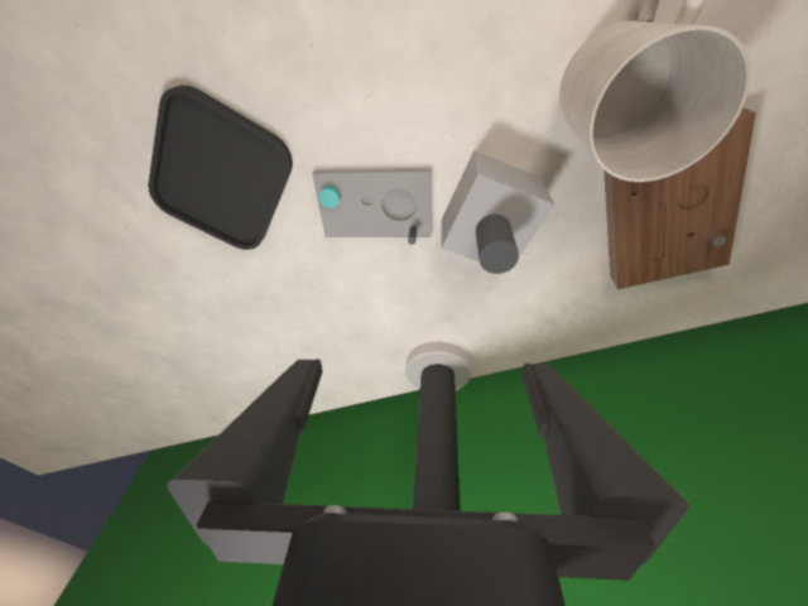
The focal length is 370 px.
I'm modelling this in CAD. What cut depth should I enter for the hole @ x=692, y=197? Around 0.4 centimetres
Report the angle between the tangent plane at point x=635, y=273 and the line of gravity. Around 90°
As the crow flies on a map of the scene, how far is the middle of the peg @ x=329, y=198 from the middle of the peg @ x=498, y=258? Around 15.3 centimetres
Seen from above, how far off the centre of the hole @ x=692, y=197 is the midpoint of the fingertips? Around 22.9 centimetres
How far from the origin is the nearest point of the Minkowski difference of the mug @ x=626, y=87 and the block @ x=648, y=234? Around 1.0 centimetres
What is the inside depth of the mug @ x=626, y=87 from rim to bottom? Around 8.4 centimetres
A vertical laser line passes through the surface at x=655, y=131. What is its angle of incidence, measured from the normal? Around 88°
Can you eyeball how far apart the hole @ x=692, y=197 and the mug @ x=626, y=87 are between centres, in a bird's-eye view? Around 12.0 centimetres
